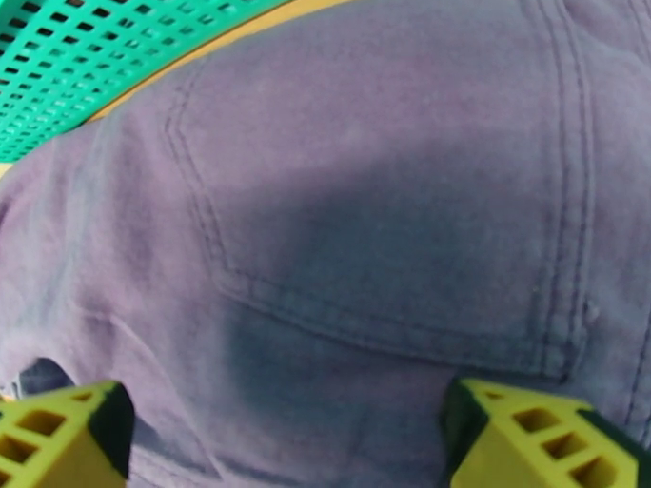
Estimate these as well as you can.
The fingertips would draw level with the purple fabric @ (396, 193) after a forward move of 4.3 centimeters.
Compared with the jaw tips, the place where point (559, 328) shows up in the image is higher.
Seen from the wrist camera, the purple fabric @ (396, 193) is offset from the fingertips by 2.8 centimeters to the right.
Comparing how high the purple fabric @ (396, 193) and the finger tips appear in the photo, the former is higher.
